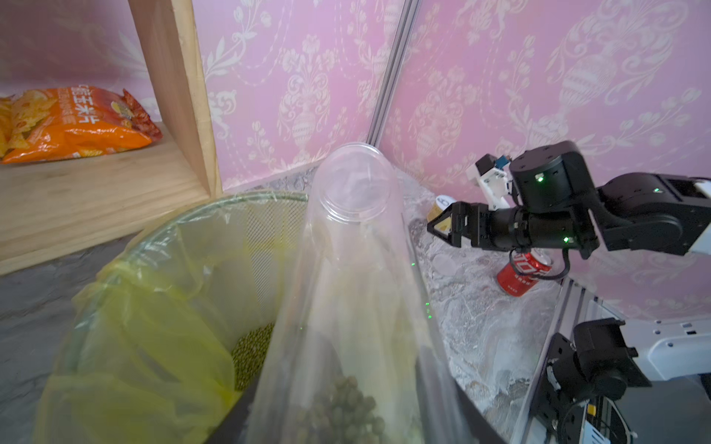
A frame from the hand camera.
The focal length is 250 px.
Operator: Depth of point [514, 413] from the viewer in metres?
Robot: 0.416 m
Operator: In terms of depth, which comes first from the camera: point [162, 313] or point [443, 411]?
Robot: Point [443, 411]
Operator: I want to know how far point [613, 307] is from the camera. [metres]
Robot: 0.634 m
